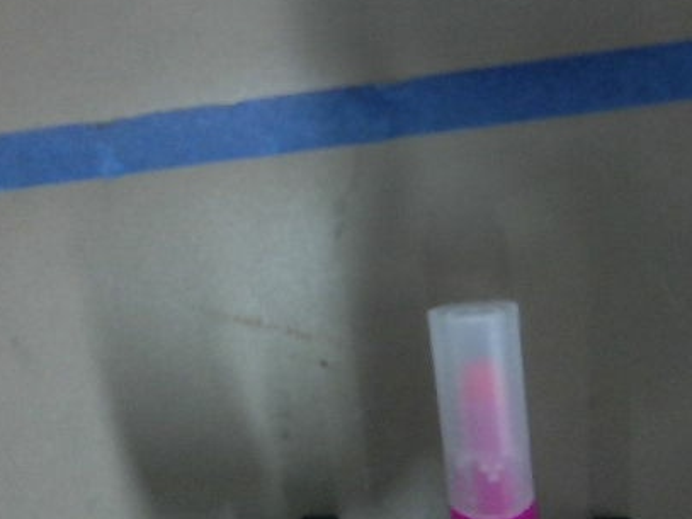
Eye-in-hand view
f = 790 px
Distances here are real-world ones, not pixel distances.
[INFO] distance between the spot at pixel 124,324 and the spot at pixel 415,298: 5.4cm
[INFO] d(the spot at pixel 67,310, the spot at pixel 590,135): 10.1cm
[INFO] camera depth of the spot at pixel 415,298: 14.4cm
